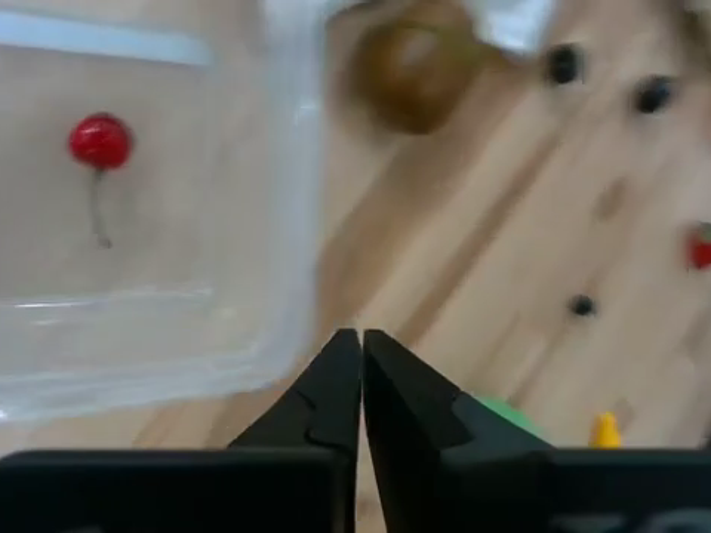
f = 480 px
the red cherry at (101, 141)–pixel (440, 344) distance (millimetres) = 216
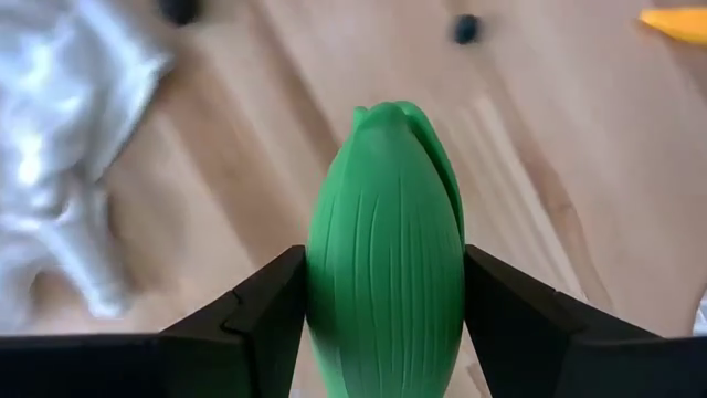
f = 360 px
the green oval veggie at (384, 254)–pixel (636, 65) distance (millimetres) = 220
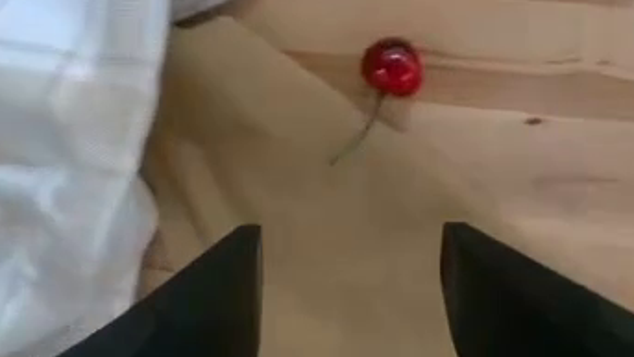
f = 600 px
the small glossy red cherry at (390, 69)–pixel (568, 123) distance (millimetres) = 76
